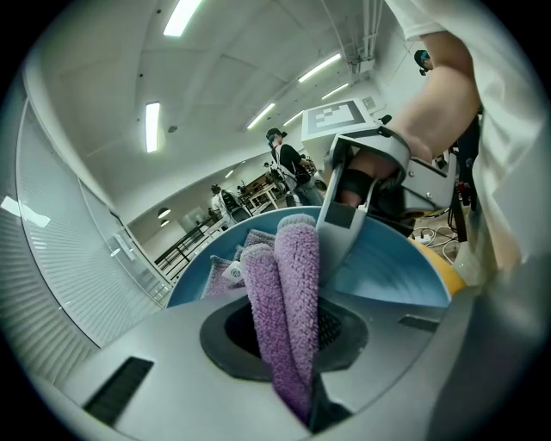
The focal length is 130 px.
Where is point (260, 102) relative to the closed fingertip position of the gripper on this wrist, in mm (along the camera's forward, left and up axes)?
(3628, 656, 4268)

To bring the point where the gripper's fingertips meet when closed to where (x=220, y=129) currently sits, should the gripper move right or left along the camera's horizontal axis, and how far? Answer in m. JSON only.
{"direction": "left", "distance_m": 2.188}

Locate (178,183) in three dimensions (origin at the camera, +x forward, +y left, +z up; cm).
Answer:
(308.3, 281.9, 98.0)

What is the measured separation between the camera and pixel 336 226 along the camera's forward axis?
90mm

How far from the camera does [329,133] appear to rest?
0.097m

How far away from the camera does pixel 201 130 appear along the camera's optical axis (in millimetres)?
3481

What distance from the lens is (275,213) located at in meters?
0.135

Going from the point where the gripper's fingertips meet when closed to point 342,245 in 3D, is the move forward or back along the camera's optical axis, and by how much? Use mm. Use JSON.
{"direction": "back", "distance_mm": 23}

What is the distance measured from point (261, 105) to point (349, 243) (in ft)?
19.024

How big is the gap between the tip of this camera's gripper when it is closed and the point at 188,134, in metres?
5.035

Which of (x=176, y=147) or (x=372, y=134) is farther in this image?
(x=176, y=147)

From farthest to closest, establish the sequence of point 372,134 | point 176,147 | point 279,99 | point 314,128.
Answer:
1. point 279,99
2. point 176,147
3. point 314,128
4. point 372,134

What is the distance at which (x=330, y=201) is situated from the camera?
0.307 ft

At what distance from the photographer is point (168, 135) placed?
264.2 centimetres

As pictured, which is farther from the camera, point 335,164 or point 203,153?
point 203,153

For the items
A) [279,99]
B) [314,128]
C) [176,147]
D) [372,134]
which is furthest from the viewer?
[279,99]

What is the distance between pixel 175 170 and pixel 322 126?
14.366ft

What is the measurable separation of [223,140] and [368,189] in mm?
5490

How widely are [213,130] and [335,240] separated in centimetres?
557.0

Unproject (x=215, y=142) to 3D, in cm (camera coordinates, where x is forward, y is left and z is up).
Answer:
(401.0, 224.9, 273.0)

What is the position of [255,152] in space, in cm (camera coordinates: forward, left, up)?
(540.1, 103.4, 298.2)

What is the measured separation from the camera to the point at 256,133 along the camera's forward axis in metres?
5.586

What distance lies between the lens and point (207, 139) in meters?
3.757

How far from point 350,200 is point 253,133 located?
22.123ft

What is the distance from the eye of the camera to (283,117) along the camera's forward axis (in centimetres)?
547.5

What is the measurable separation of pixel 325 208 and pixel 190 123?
4.685 m
